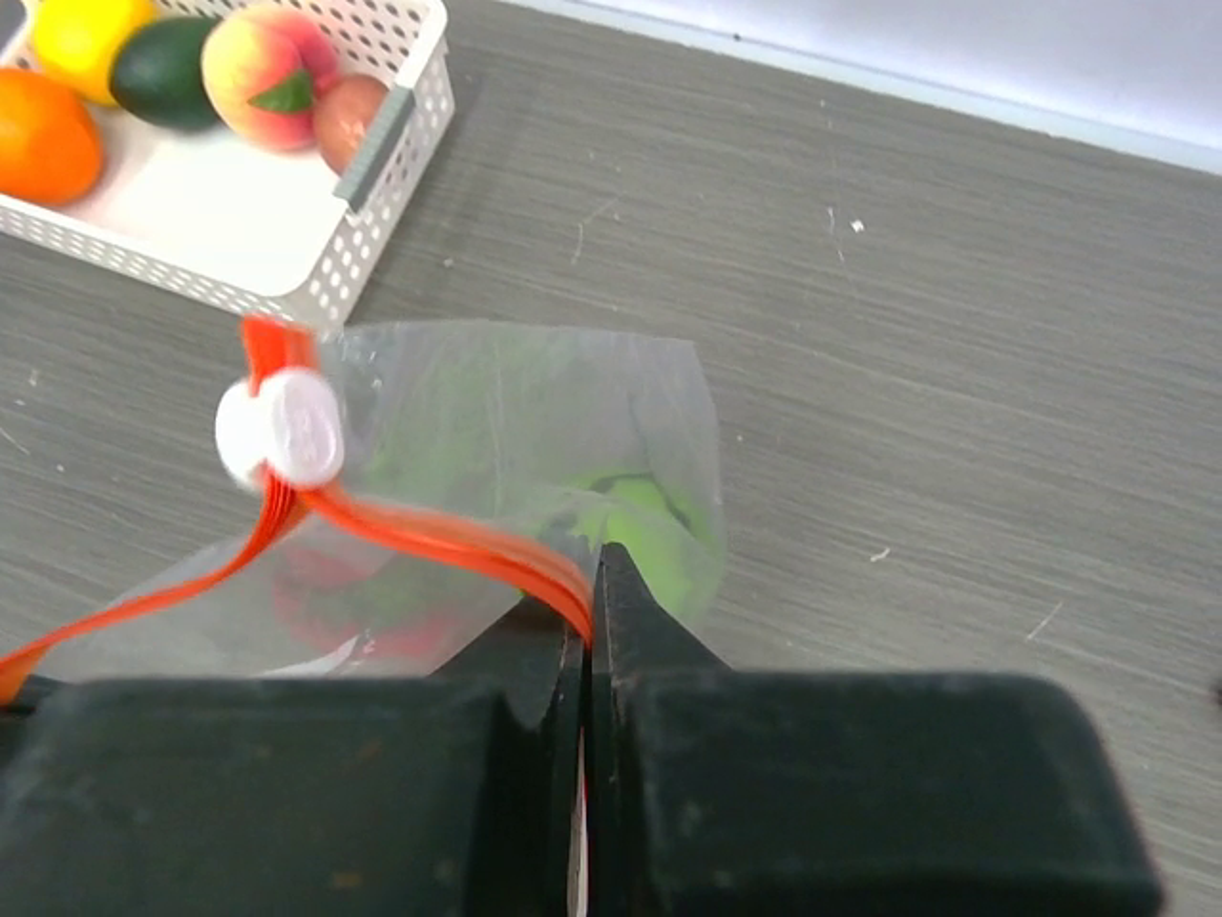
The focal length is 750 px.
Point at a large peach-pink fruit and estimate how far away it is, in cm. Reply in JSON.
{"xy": [270, 58], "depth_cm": 44.0}
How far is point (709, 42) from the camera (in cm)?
52.3
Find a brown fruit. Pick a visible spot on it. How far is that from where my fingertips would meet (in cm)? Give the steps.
Where the fingertips would meet: at (589, 557), depth ≈ 14.9 cm
Brown fruit: at (346, 113), depth ≈ 45.0 cm
Forward = object depth - fingertip depth = 45.0 - 14.9 = 30.1 cm
Right of the fingertips ≈ -15.2 cm
Down from the fingertips ≈ -23.1 cm
Distance = √(forward² + right² + down²) = √(30.1² + (-15.2)² + (-23.1)²) = 40.9 cm
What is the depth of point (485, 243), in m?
0.484
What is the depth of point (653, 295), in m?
0.468
